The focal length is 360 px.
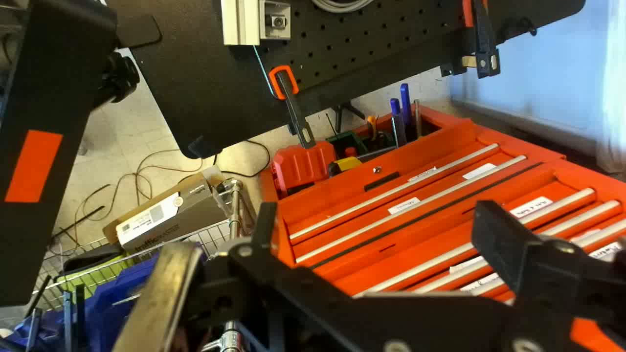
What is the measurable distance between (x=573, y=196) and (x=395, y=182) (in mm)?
382

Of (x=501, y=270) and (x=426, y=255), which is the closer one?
(x=501, y=270)

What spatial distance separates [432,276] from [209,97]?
470 millimetres

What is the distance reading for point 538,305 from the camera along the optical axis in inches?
3.28

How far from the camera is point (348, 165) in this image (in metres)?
1.082

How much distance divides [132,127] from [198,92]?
0.903 metres

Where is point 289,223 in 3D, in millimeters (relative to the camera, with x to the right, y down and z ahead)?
(-66, 119, 939)

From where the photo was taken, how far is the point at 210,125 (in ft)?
1.592

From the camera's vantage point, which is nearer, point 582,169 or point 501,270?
point 501,270

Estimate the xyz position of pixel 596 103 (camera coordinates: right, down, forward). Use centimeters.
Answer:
(58.4, -15.3, 74.6)

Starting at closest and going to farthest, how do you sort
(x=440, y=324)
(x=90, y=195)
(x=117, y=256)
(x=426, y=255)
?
(x=440, y=324)
(x=426, y=255)
(x=117, y=256)
(x=90, y=195)

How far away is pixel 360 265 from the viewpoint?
0.700 metres

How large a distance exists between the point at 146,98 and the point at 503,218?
1284 mm

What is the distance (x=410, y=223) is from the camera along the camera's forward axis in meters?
0.750

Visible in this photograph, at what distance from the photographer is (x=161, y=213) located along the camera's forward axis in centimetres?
110.2

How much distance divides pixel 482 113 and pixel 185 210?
3.349 ft

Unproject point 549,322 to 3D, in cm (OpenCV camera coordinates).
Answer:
(4.9, 3.1, 7.6)

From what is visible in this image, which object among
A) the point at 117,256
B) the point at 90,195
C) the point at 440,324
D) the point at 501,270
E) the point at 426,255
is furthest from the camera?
the point at 90,195

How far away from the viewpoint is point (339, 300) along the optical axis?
0.085 metres

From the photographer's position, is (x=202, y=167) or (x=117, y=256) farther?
(x=202, y=167)

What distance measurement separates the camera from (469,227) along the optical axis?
0.693 m

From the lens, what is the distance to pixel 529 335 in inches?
2.82

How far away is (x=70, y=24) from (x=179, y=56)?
30.6 centimetres
